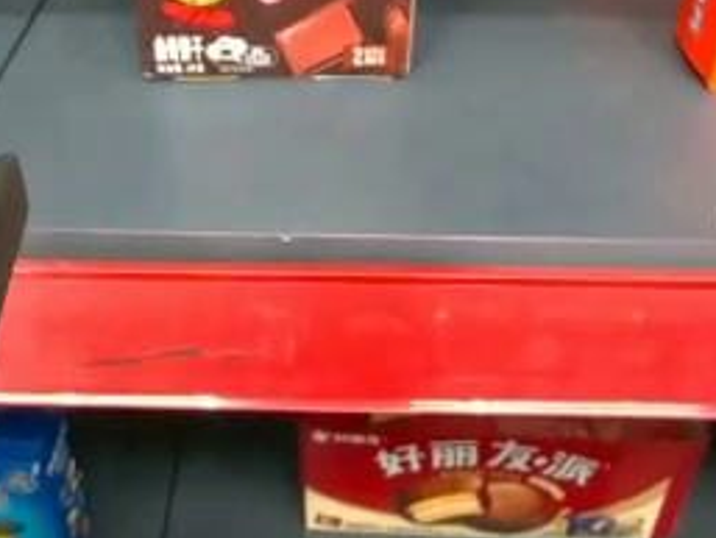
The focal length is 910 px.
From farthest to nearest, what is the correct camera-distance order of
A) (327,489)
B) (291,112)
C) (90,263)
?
(327,489)
(291,112)
(90,263)

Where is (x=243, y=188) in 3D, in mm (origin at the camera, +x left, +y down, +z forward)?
(34, -24, 266)

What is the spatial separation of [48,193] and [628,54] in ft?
0.698

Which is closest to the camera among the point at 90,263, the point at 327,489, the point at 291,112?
the point at 90,263

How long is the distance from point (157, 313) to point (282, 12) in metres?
0.115

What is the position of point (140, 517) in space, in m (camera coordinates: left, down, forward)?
(0.162, 0.183, 0.675)

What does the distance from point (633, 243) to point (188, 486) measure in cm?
52.1

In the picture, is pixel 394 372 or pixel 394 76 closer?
pixel 394 372

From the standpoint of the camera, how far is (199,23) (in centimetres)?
30.1

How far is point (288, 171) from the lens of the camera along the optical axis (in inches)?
10.76

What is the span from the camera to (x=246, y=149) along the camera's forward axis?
0.282 m

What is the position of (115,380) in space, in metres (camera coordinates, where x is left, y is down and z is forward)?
(0.069, 0.031, 0.255)

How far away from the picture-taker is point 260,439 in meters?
0.728

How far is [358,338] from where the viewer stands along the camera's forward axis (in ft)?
0.828

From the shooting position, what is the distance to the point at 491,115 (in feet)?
0.988

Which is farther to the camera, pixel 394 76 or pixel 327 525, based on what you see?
pixel 327 525

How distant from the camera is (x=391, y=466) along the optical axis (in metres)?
0.640

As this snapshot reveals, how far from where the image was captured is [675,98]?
0.312 metres

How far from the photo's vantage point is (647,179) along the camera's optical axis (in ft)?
0.905

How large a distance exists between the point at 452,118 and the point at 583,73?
0.193 feet

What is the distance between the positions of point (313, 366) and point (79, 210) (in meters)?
0.080

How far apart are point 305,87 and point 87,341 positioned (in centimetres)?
11.7
